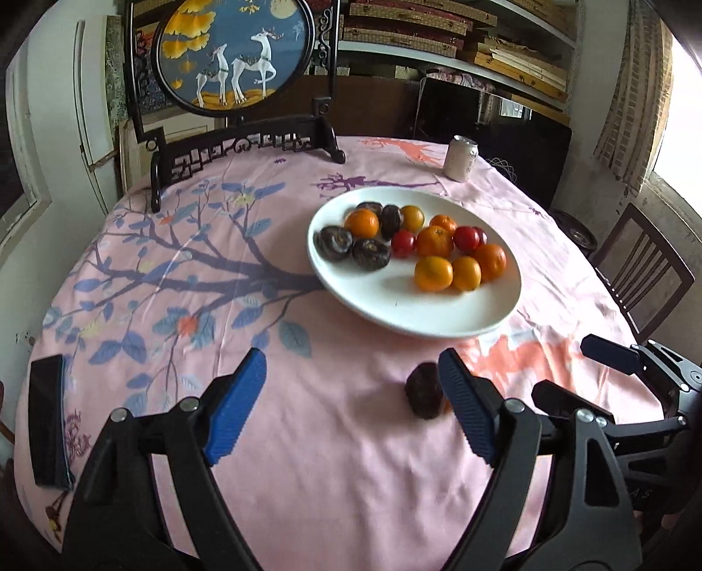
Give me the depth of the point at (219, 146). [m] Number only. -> 0.442
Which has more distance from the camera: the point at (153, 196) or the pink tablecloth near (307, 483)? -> point at (153, 196)
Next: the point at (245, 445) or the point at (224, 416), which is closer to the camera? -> point at (224, 416)
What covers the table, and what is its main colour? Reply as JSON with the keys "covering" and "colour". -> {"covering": "tablecloth", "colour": "pink"}
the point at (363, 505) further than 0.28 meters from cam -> No
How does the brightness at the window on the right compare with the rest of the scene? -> The window on the right is much brighter, washed out to white, while the rest of the scene is more moderately lit.
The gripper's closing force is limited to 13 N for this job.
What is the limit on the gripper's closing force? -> The gripper's closing force is limited to 13 N.
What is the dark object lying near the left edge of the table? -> A black smartphone
